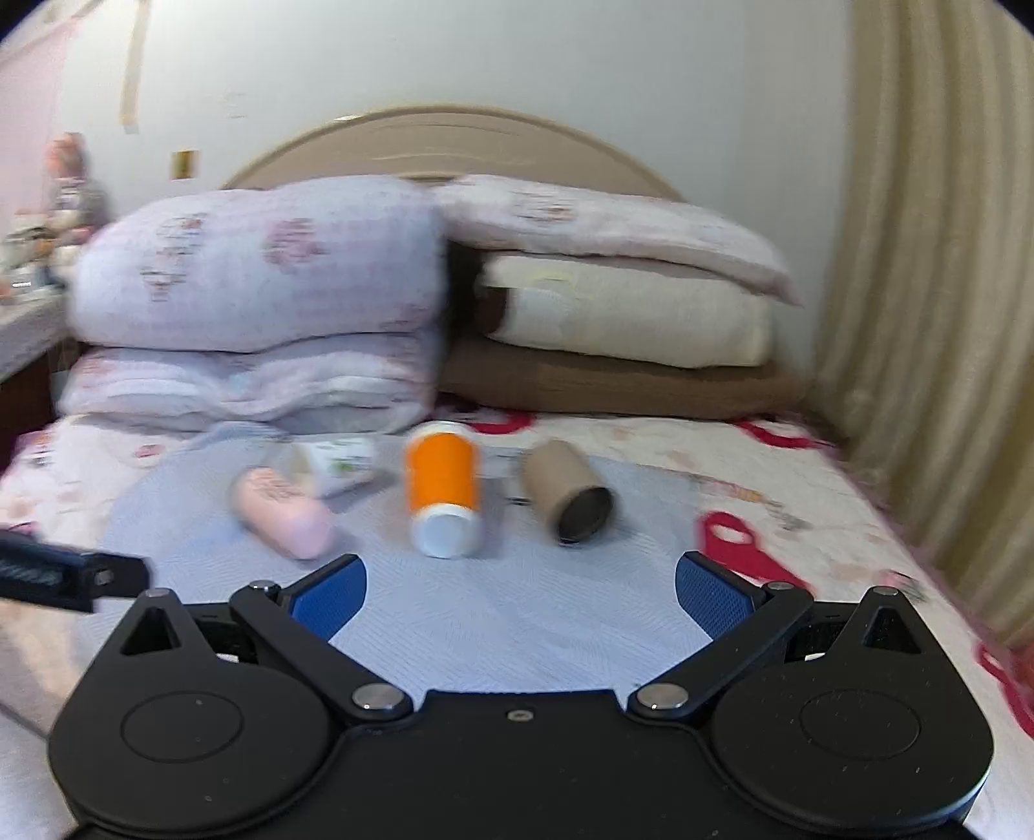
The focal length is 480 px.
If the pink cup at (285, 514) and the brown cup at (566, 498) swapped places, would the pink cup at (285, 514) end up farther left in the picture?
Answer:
no
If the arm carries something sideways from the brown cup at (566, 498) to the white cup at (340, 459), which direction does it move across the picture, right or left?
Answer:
left
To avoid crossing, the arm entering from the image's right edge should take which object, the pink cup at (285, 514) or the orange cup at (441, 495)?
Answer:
the orange cup
